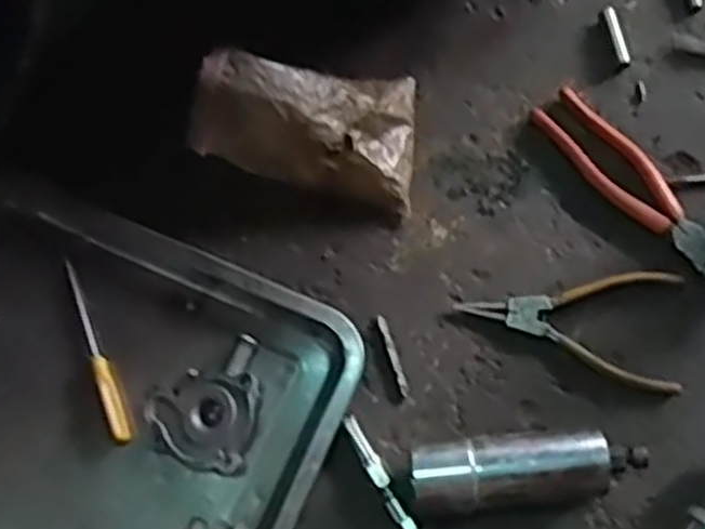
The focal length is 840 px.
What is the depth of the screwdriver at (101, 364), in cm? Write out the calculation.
Opposite edges: (67, 258), (125, 444)
Actual span across the line of sight ≈ 14.3 cm
Apparent span = √((125 - 67)² + (444 - 258)²) = 195 px
Depth = focal length × actual span / apparent span = 840 × 14.3 / 195 = 61.6 cm
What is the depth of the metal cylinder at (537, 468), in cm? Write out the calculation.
Opposite edges: (394, 481), (648, 454)
Actual span across the line of sight ≈ 17.6 cm
Apparent span = √((648 - 394)² + (481 - 454)²) = 255 px
Depth = focal length × actual span / apparent span = 840 × 17.6 / 255 = 58.0 cm
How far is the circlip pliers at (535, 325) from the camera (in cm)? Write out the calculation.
Opposite edges: (454, 304), (681, 390)
Actual span across the line of sight ≈ 18.0 cm
Apparent span = √((681 - 454)² + (390 - 304)²) = 243 px
Depth = focal length × actual span / apparent span = 840 × 18.0 / 243 = 62.2 cm
